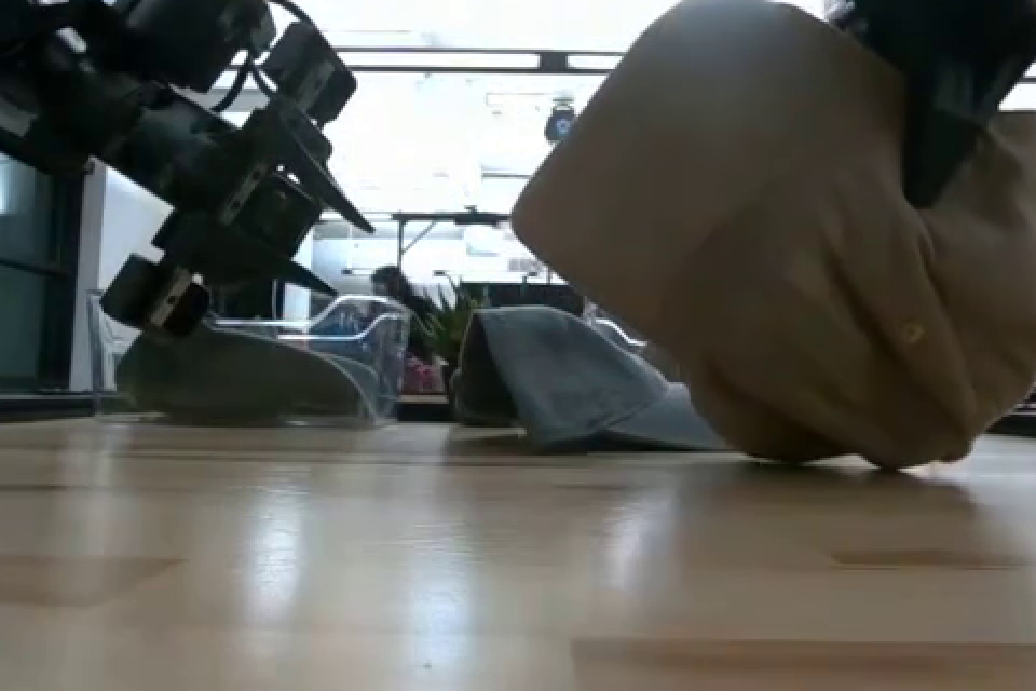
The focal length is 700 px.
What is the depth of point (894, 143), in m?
0.28
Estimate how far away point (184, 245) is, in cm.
34.9
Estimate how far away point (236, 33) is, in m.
0.42
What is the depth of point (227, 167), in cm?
37.4
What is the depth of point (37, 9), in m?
0.38
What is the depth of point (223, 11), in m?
0.41
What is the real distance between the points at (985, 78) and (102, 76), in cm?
43.1
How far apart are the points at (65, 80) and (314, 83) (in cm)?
14.2
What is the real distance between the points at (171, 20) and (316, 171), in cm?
14.1
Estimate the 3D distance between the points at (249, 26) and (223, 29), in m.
0.02
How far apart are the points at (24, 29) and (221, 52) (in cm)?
9.7
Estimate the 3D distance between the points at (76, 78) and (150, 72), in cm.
5.2
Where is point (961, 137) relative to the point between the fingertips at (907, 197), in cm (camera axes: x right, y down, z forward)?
1.8, -2.2, -0.5
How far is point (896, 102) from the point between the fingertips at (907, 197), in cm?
4.1
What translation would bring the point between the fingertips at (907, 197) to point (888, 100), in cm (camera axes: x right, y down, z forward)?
-0.4, -4.0, 0.7
